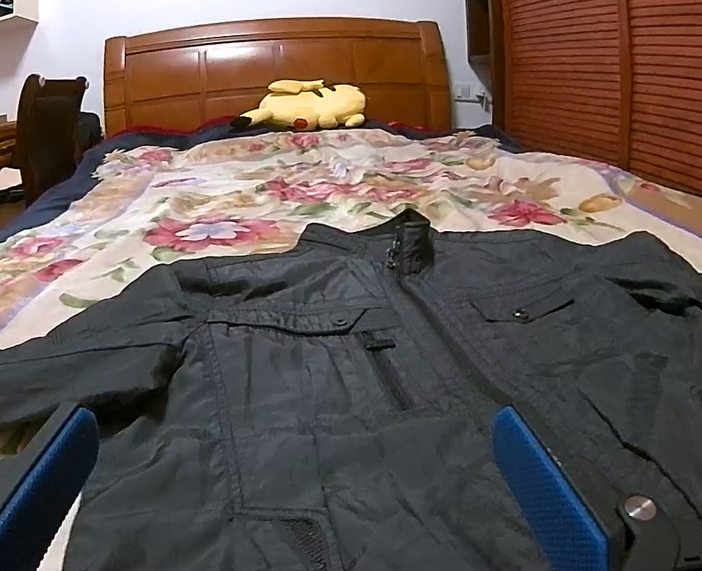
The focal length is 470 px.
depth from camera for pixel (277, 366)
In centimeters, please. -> 32.5 cm
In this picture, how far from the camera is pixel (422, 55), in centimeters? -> 181.7 cm
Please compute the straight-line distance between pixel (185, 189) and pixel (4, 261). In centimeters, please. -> 47.4 cm
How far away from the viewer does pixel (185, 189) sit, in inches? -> 39.0 in
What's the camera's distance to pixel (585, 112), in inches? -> 46.4 in
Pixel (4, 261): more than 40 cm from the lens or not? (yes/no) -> yes
